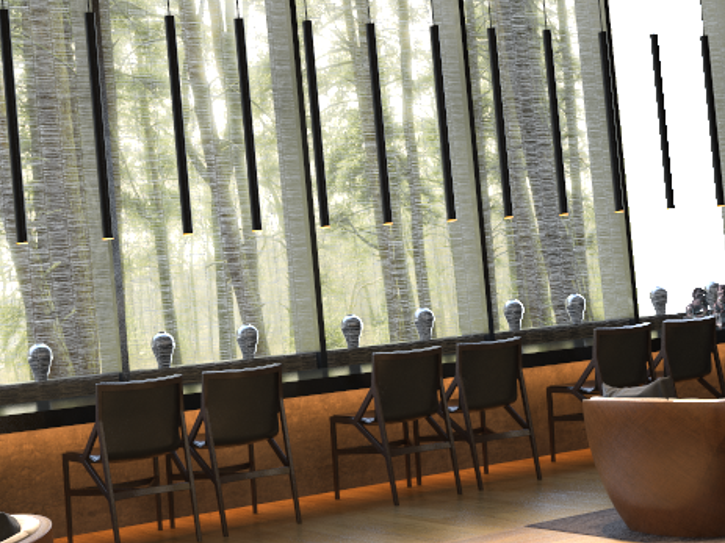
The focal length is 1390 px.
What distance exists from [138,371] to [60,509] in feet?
5.83

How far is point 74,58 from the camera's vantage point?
8875mm

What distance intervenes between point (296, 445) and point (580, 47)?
4.75 m

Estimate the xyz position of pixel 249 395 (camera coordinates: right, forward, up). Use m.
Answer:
(-0.58, 7.10, -0.64)

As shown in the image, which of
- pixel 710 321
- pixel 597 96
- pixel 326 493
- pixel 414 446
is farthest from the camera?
pixel 597 96

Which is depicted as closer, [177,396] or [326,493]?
[177,396]

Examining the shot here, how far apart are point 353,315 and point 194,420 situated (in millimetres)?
2363

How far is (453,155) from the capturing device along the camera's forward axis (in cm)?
1050

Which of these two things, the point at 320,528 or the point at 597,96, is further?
the point at 597,96

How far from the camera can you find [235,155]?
79.5ft

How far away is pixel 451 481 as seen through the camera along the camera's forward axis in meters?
8.28

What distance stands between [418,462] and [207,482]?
127cm

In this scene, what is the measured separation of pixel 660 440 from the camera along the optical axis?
5.75 metres

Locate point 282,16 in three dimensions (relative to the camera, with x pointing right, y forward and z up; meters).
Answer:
(-0.57, 9.76, 1.80)

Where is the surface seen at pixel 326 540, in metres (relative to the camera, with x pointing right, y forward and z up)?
(-0.17, 6.53, -1.27)

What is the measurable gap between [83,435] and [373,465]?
1.88 meters

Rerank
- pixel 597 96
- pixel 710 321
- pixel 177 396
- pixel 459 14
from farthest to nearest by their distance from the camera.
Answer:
pixel 597 96
pixel 459 14
pixel 710 321
pixel 177 396

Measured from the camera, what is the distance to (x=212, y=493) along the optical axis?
7.80 meters

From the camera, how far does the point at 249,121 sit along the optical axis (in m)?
8.12

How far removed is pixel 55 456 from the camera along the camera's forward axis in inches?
288

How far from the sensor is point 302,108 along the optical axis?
9729 millimetres

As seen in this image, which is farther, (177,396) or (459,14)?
(459,14)

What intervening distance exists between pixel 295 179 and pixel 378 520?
3354 mm
